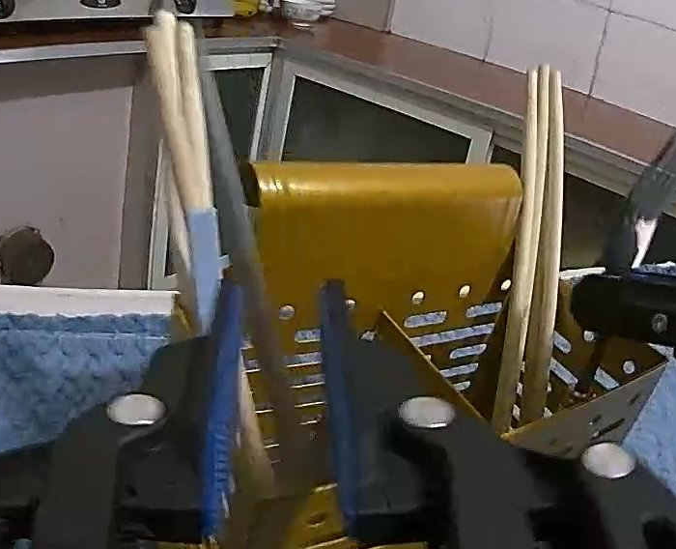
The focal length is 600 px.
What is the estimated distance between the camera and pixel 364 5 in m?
1.760

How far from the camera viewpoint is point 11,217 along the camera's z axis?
102.6 centimetres

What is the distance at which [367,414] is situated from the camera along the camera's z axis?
3.52 inches

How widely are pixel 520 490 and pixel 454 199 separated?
0.457ft

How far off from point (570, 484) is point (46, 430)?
254 millimetres

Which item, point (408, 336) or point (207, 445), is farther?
point (408, 336)

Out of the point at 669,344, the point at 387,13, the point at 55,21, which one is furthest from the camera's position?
the point at 387,13

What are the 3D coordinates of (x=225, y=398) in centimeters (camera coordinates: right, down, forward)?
(-1.7, 1.9, 8.9)

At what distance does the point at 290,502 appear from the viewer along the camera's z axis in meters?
0.116

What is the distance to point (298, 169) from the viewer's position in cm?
17.3

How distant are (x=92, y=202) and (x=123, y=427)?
1.226 m

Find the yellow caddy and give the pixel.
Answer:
(357, 330)

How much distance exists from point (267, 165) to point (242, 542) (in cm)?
10.3

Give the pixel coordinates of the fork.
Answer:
[652,189]

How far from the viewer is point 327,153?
134.8cm

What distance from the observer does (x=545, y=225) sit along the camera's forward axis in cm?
22.7

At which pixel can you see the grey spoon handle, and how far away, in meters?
(237, 214), 0.152 meters

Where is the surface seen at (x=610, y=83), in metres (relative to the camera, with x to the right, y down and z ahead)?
(0.749, -0.476, 1.434)

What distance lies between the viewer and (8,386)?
0.271 metres
